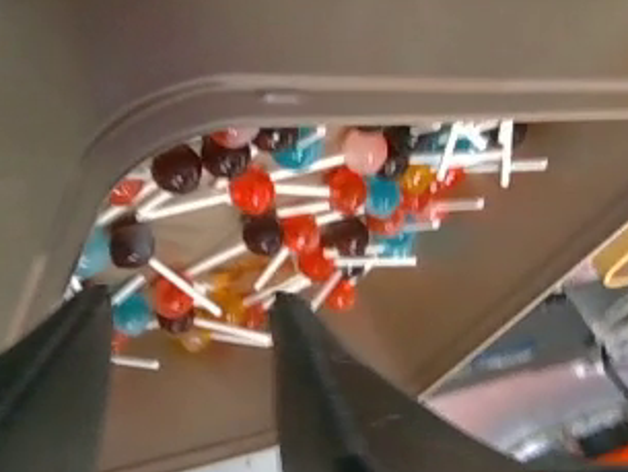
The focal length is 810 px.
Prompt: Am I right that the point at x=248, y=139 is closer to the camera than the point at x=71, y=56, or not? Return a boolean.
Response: false

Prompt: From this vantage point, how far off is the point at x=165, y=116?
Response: Depth: 12.2 cm.

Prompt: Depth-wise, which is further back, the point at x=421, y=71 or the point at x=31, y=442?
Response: The more distant is the point at x=421, y=71.

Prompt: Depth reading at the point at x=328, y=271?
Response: 30.4 cm.

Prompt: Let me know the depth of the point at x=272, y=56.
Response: Somewhere near 13.5 cm.

